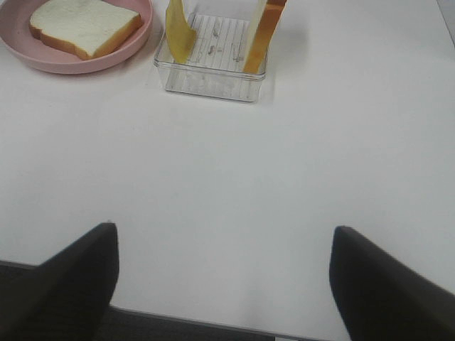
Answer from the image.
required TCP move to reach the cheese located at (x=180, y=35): left by 5 cm, up by 6 cm and forward by 40 cm
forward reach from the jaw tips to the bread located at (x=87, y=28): 40 cm
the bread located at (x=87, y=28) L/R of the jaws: left
